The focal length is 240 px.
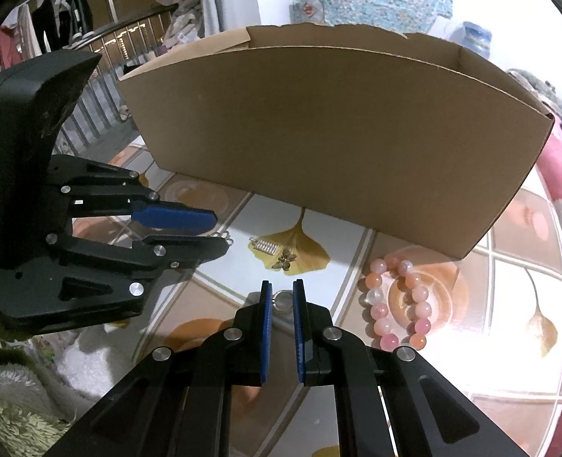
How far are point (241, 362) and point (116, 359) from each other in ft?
0.40

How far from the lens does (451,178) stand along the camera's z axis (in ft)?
0.29

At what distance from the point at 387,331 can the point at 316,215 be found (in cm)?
9.1

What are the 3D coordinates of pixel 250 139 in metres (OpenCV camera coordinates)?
(-0.019, -0.054, 0.135)

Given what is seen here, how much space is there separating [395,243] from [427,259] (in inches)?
0.97

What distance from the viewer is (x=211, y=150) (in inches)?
6.39

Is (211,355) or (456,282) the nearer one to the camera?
(211,355)

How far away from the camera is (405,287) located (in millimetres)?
122

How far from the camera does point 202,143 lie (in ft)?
0.53

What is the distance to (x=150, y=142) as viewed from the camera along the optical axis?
19.5 cm

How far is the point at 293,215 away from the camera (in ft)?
0.55

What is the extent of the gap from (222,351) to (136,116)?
0.21m

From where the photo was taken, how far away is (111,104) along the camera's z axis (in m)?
1.67

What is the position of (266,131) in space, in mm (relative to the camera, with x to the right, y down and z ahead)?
(-8, -54, 123)

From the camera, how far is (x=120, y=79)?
0.470 ft

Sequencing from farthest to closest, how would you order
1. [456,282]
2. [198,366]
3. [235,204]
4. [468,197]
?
[235,204] → [456,282] → [468,197] → [198,366]

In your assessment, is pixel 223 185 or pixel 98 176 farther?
pixel 223 185

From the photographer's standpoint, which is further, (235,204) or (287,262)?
(235,204)

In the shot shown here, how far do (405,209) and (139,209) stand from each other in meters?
0.16

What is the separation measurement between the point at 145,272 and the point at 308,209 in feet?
0.38

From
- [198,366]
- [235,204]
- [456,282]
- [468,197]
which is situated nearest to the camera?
[198,366]

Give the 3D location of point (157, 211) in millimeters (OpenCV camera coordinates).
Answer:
(-78, -11, 132)

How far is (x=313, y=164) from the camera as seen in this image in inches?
5.07
